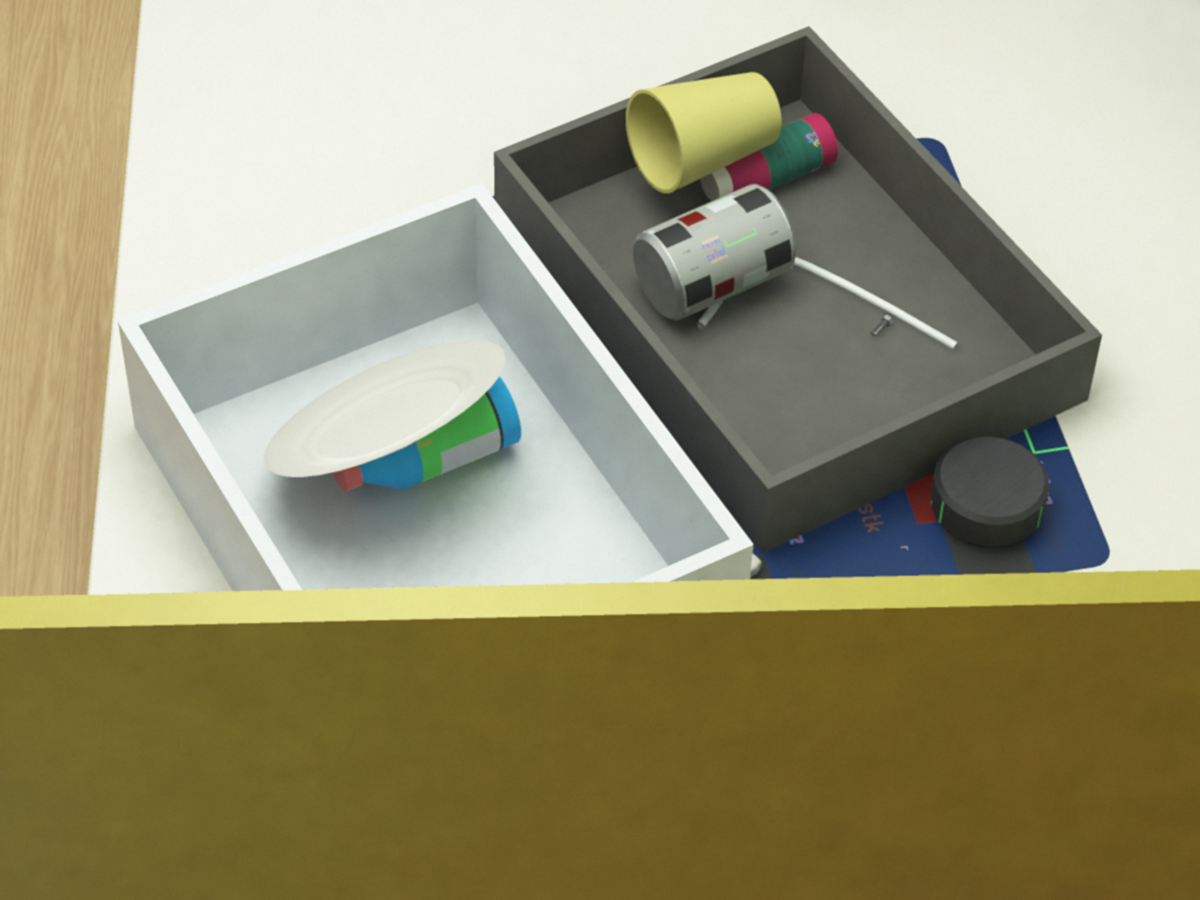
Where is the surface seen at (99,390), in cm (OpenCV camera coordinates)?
(-53.2, -6.3, 310.5)

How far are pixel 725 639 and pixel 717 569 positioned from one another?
52.9 cm

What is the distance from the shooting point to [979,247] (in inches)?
90.31

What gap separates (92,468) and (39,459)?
0.058 m

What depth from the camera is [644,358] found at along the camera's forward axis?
2.206 m

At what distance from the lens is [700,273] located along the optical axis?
2.244 meters

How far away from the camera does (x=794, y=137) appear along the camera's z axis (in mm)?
2373

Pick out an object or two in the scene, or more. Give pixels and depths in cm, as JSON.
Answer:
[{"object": "plate", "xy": [384, 408], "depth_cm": 215.2}, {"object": "bottle", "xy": [778, 159], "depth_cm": 236.4}]

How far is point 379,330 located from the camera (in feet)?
7.449

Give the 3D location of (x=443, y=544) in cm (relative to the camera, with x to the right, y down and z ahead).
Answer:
(-11.5, 7.0, 215.0)

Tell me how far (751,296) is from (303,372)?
360mm

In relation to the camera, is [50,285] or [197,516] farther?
[50,285]

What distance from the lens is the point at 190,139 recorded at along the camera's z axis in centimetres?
242.6

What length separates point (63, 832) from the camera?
1.586 m

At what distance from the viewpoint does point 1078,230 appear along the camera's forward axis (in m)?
2.375

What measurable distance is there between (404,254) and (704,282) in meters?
0.231

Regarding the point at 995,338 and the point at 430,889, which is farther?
the point at 995,338
